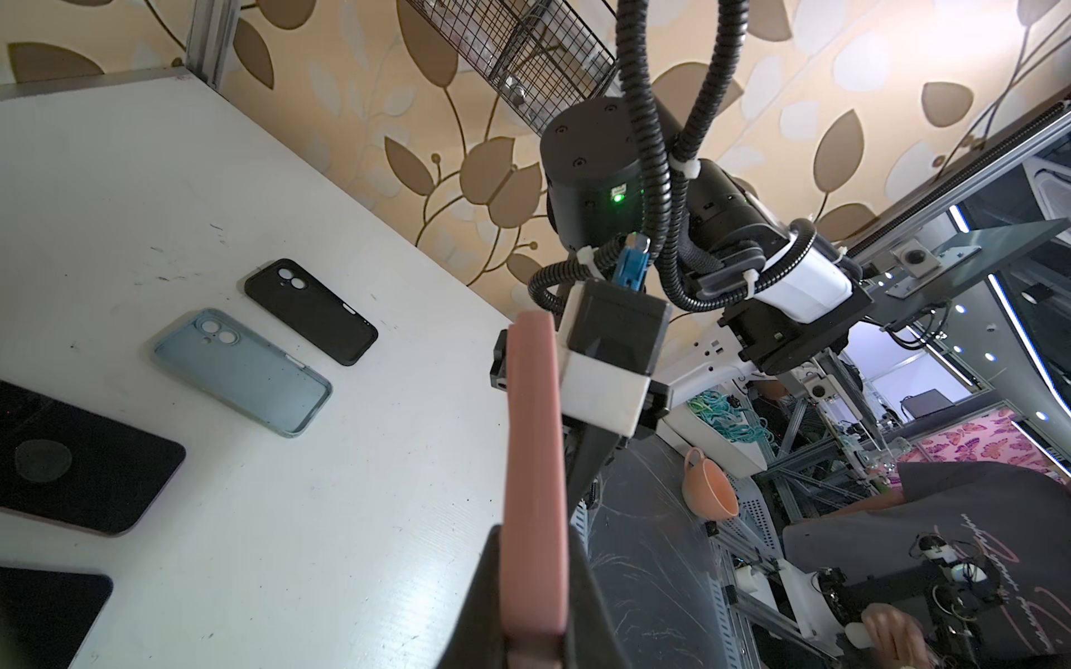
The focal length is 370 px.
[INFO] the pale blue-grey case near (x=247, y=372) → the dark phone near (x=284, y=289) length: 122 mm.
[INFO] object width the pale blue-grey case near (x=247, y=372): 76 mm.
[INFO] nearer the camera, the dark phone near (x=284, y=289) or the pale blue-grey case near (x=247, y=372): The pale blue-grey case.
